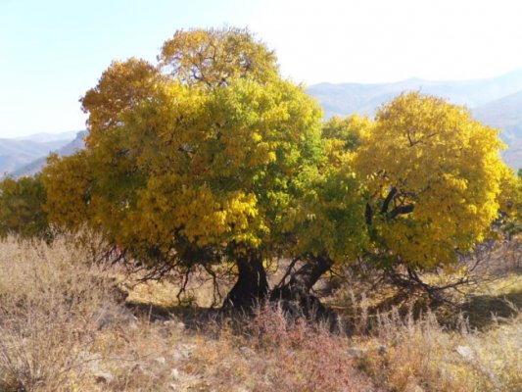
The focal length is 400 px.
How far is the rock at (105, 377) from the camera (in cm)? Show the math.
Edges: (93, 376), (113, 378)
Physical size ≈ 33.3 cm
Apparent size = √((113 − 93)² + (378 − 376)²) = 20 px
Depth = focal length × physical size / apparent size = 400 × 33.3 / 20 = 666.0 cm
